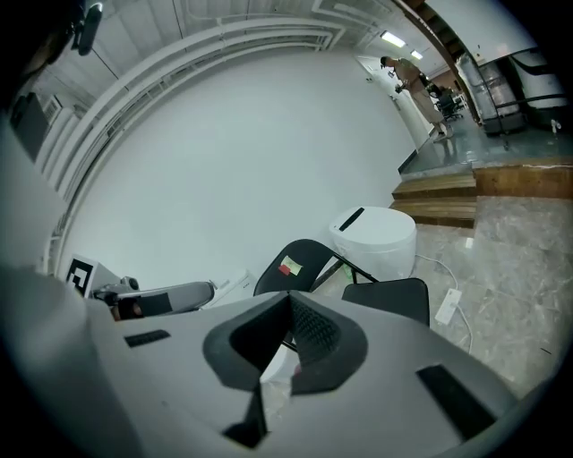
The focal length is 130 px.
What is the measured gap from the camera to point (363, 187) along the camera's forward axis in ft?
4.60

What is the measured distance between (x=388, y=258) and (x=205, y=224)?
138.7 centimetres

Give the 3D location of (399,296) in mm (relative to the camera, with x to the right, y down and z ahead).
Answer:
(467, 292, 429)

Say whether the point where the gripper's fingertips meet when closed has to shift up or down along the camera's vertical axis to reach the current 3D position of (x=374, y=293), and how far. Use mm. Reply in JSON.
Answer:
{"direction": "down", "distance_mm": 260}

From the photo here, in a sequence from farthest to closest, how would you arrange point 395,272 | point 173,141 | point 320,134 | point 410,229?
1. point 320,134
2. point 173,141
3. point 395,272
4. point 410,229

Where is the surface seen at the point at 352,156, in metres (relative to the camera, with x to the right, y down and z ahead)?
(0.736, -0.796, 1.345)

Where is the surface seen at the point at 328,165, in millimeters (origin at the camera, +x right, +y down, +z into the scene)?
(418, -628, 1284)

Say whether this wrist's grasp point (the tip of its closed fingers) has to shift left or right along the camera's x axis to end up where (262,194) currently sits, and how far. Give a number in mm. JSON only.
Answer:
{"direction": "left", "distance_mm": 207}

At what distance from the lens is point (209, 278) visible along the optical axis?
109.1cm

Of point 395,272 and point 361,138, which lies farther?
point 361,138

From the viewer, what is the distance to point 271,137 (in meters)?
1.13

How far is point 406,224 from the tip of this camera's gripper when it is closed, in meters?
0.91

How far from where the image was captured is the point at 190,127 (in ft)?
3.08

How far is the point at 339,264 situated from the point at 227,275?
1144 millimetres

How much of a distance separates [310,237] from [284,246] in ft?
0.87

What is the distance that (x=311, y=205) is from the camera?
1.27m

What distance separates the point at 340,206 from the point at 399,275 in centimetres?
83.9

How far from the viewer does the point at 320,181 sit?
1.27 m

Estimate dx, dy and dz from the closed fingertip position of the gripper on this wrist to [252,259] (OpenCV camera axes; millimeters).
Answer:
(-302, 249, 1073)

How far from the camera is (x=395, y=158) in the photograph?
1.52 metres

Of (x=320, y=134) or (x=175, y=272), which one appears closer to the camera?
(x=175, y=272)

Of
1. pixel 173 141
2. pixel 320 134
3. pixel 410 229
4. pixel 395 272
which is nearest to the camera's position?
pixel 410 229

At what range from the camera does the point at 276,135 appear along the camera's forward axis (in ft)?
3.75

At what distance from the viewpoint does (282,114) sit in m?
1.14

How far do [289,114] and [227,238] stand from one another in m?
1.37

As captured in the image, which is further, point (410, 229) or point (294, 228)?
point (294, 228)

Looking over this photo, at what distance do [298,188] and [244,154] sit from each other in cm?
57.8
